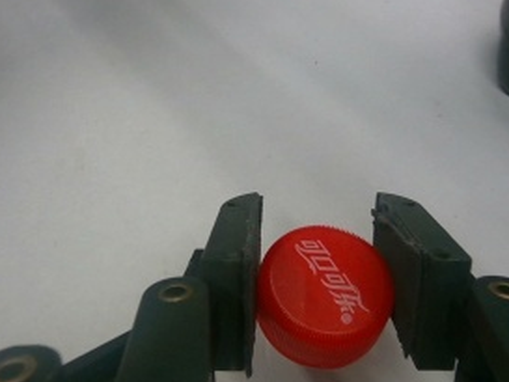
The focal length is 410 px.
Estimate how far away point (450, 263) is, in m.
0.071
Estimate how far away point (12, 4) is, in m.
0.208
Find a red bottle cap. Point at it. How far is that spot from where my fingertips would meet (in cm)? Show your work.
Where the fingertips would meet: pixel (314, 226), depth ≈ 11.2 cm
Red bottle cap: pixel (323, 293), depth ≈ 8.1 cm
Ahead = object depth - fingertip depth = 8.1 - 11.2 = -3.1 cm
Right of the fingertips ≈ -0.1 cm
Down from the fingertips ≈ 1.2 cm
Straight-line distance = √(ahead² + right² + down²) = √((-3.1)² + (-0.1)² + 1.2²) = 3.3 cm
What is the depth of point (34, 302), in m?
0.125
